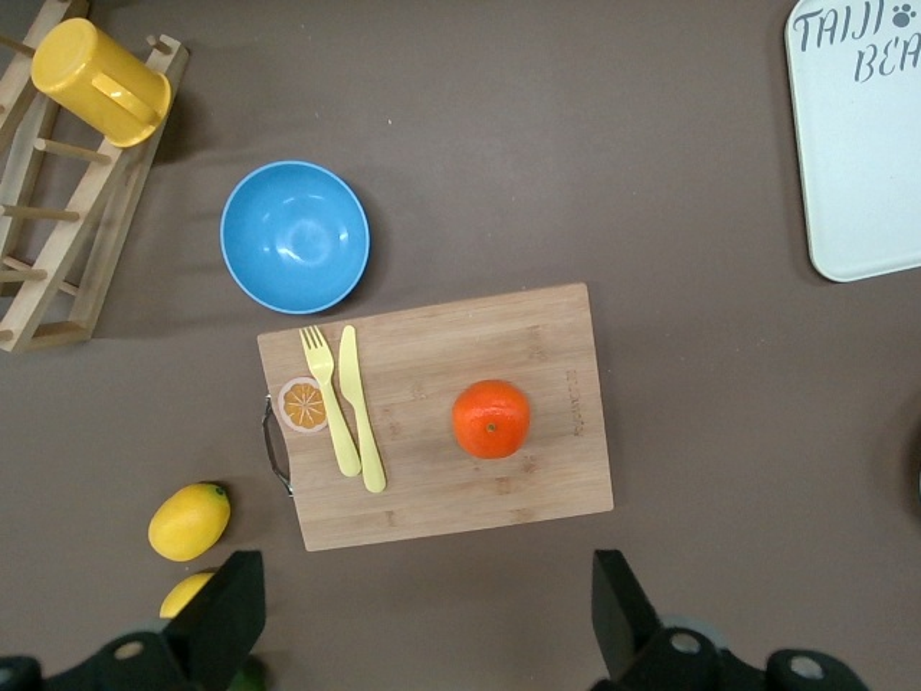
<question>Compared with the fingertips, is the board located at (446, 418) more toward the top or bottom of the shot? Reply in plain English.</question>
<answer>The board located at (446, 418) is closer to the top edge than the fingertips.</answer>
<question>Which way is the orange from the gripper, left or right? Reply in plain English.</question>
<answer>Aligning the TCP with the orange requires a shift to the right.</answer>
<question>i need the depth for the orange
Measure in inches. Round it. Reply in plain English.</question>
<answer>The image puts the orange at a depth of 20 in.</answer>
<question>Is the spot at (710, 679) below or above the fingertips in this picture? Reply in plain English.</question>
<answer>The spot at (710, 679) appears below the fingertips in the picture.</answer>
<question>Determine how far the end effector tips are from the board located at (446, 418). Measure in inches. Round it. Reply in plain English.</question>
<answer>The gap between the jaw tips and the board is about 16 in.</answer>
